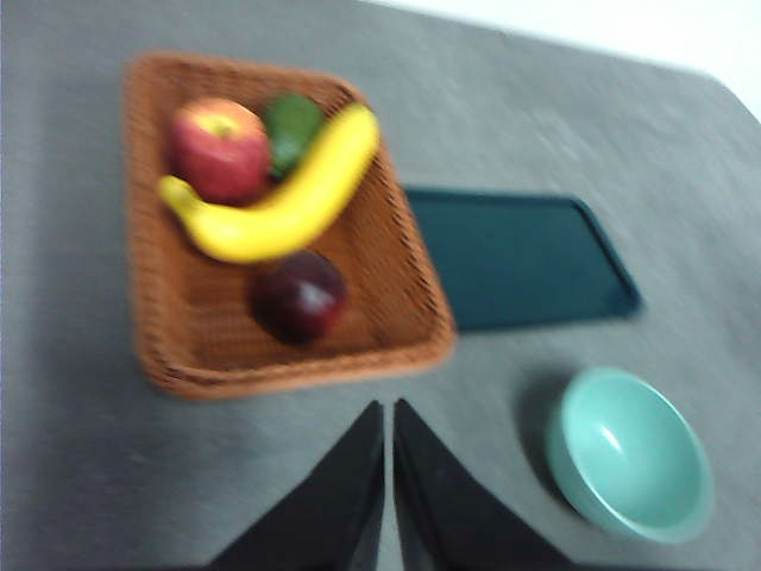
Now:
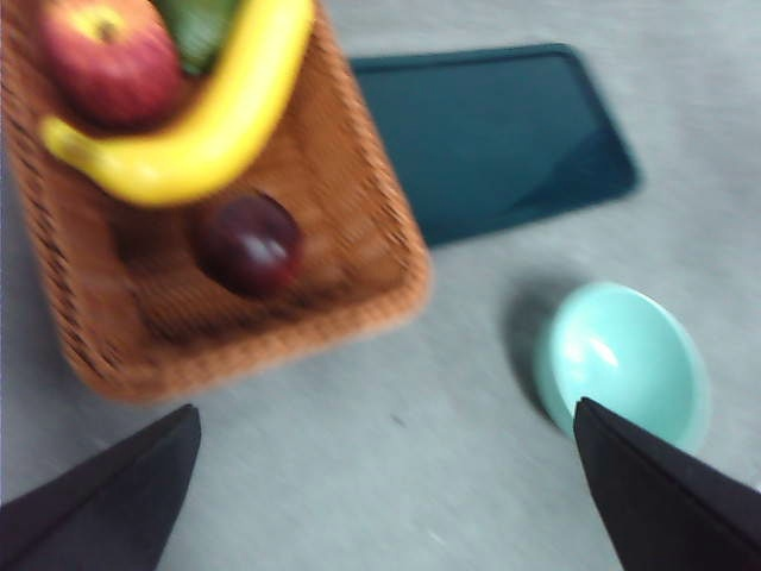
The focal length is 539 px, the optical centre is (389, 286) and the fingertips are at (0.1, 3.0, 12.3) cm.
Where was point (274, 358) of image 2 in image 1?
[310, 378]
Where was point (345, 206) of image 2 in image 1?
[383, 283]
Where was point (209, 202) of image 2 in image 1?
[270, 266]
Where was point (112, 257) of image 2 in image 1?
[185, 297]
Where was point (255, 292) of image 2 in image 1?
[298, 337]
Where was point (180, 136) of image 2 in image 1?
[261, 210]
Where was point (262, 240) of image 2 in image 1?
[315, 287]
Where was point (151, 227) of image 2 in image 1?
[218, 284]
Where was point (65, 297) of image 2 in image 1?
[151, 305]
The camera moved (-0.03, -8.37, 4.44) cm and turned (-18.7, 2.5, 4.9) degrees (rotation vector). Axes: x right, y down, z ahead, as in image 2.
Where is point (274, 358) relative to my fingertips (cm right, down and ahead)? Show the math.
Same point in image 1: (310, 378)
Lens distortion: small
With the camera's turn undone = (310, 378) rotated by (18.7, -2.5, -4.9) degrees = (287, 208)
Parallax in y = 208 - 358 = -150 px
Pixels from centre = 208 - 286 = -78 px
Depth = (focal length * move down - pixels from centre * move ahead) / parallax = (539 * (-8.37) - (-78) * 4.44) / (-150) = (-4511.43 - (-346.32)) / (-150) = -4165.11 / (-150) = 27.8 cm
Right of the camera = (x - centre x) * depth / focal length = (274 - 389) * 27.8 / 539 = -5.9 cm
Down from the camera = (y - centre y) * depth / focal length = (358 - 286) * 27.8 / 539 = 3.7 cm
From the fingertips = (right, down, depth) - fingertips = (-5.9, 3.7, 27.8) - (0.1, 3.0, 12.3) = (-6.0, 0.7, 15.5) cm
Between the fingers? no
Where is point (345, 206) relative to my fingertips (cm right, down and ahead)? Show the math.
Same point in image 1: (383, 283)
Lens distortion: small
With the camera's turn undone = (383, 283) rotated by (18.7, -2.5, -4.9) degrees = (350, 102)
Parallax in y = 102 - 206 = -104 px
Pixels from centre = 102 - 286 = -184 px
Depth = (focal length * move down - pixels from centre * move ahead) / parallax = (539 * (-8.37) - (-184) * 4.44) / (-104) = (-4511.43 - (-816.96)) / (-104) = -3694.47 / (-104) = 35.5 cm
Right of the camera = (x - centre x) * depth / focal length = (345 - 389) * 35.5 / 539 = -2.9 cm
Down from the camera = (y - centre y) * depth / focal length = (206 - 286) * 35.5 / 539 = -5.3 cm
From the fingertips = (right, down, depth) - fingertips = (-2.9, -5.3, 35.5) - (0.1, 3.0, 12.3) = (-3.0, -8.3, 23.2) cm
Between the fingers? no
